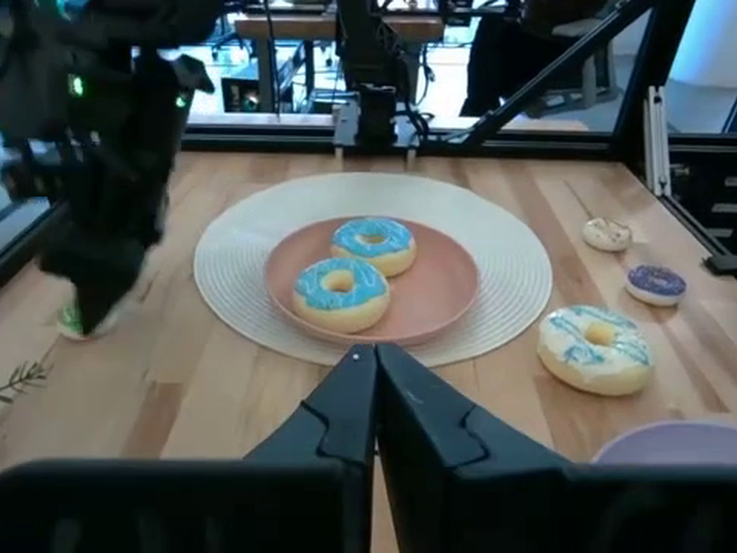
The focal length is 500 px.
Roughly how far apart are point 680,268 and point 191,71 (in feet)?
1.64

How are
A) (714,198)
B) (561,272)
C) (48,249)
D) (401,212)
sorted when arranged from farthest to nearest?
(714,198) → (401,212) → (561,272) → (48,249)

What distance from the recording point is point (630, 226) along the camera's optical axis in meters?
0.60

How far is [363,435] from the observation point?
0.07 m

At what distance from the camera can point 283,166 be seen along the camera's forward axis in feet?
2.37

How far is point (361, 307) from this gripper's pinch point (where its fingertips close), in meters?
0.29

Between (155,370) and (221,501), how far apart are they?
1.258 ft

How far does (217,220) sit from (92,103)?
0.29 m

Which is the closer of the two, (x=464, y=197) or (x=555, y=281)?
(x=555, y=281)

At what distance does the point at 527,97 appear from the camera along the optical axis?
717 mm

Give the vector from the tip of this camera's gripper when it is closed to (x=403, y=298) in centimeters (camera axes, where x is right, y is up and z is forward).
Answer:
(2.8, 0.0, 34.4)

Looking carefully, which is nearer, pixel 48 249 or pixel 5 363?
pixel 48 249

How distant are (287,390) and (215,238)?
241mm

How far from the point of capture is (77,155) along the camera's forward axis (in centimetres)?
32.5

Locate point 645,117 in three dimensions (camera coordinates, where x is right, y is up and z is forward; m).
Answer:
(0.381, 0.220, 0.714)

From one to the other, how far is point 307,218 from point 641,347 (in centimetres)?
36.2

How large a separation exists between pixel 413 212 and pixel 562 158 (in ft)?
0.99

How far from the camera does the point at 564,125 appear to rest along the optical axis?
0.82 meters

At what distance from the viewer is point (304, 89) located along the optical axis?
331.9 centimetres

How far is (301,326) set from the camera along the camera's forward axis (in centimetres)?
39.6

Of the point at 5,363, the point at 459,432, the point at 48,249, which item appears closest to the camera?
the point at 459,432

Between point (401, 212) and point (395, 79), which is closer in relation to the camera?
point (401, 212)

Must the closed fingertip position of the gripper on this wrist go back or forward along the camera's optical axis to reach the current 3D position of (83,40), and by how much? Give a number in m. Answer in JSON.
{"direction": "forward", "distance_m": 0.173}

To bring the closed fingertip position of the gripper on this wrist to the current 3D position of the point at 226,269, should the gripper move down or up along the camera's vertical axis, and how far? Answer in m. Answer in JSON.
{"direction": "up", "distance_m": 0.027}

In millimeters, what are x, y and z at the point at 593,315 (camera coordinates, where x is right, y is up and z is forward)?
(179, -31, 411)

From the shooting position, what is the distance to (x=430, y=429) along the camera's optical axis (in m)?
0.07

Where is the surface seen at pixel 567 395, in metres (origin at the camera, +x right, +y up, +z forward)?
(0.146, -0.088, 0.378)
